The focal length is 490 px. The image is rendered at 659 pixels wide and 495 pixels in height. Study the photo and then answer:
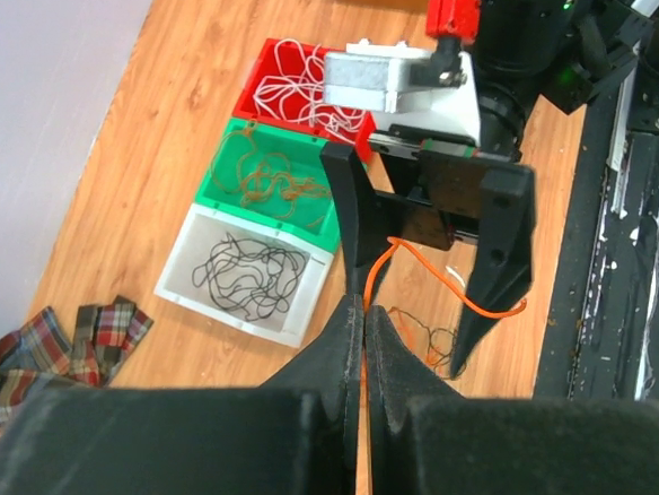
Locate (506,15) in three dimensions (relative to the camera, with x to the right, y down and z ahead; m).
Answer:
(0.089, -0.116, 0.238)

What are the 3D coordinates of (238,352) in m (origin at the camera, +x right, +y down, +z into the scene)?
(-0.115, 0.134, 0.633)

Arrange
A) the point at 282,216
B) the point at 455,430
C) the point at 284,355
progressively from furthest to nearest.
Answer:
the point at 282,216
the point at 284,355
the point at 455,430

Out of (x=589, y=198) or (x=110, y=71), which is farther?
(x=110, y=71)

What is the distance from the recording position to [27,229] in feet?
2.363

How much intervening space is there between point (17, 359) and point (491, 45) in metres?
0.745

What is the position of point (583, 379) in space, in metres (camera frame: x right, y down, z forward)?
(0.278, 0.144, 0.509)

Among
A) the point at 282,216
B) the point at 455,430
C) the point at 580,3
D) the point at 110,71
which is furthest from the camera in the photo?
the point at 110,71

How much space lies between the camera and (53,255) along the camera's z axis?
0.756 metres

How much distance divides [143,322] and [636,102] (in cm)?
69.3

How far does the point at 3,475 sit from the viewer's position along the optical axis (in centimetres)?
3.3

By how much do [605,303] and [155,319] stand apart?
56.8cm

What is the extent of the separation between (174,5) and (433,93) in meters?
0.745

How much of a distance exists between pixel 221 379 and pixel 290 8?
0.554m

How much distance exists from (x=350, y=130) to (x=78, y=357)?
0.478m

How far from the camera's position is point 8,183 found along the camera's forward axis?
68.2cm

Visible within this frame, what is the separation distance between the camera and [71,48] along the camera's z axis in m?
0.725

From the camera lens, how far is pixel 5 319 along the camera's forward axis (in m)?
0.716

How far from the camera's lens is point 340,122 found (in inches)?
25.66

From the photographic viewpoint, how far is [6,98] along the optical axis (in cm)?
65.5

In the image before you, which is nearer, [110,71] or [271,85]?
[271,85]

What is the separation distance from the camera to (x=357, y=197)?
10.92 inches

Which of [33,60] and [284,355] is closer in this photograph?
[284,355]
